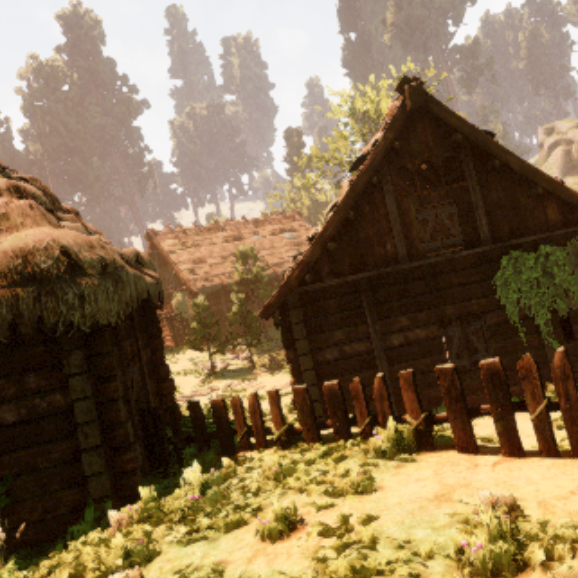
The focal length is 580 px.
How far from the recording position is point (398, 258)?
1384cm

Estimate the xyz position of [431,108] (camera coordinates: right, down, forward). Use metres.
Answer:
(3.42, -4.30, 13.14)

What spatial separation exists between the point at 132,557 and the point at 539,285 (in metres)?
10.7

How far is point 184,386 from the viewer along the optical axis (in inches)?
1022

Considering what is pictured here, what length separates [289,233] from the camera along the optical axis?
141 ft

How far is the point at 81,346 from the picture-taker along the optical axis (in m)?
8.97

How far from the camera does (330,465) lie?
7.86 metres

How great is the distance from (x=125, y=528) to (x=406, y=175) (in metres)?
18.1

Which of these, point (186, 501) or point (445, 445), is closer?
point (186, 501)

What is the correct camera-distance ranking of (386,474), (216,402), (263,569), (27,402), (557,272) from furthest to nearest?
(557,272)
(216,402)
(27,402)
(386,474)
(263,569)

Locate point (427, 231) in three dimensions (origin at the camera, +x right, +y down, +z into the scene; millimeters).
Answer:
(3470, -1449, 13906)

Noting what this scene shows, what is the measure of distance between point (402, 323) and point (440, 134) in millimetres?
4754

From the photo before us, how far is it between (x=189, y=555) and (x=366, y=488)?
199cm

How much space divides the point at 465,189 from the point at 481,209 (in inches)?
25.0

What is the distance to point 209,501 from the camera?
7186 mm

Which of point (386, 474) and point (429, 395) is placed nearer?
point (386, 474)

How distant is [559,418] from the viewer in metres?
11.4

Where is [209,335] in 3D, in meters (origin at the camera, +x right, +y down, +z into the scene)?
(-3.58, 2.09, 27.74)

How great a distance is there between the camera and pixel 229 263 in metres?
38.7

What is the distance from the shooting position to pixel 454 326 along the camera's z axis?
13.6 meters

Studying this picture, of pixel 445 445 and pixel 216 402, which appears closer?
pixel 445 445

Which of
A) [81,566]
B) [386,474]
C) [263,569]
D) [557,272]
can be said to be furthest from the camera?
[557,272]

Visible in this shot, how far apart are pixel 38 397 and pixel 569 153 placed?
68215 mm
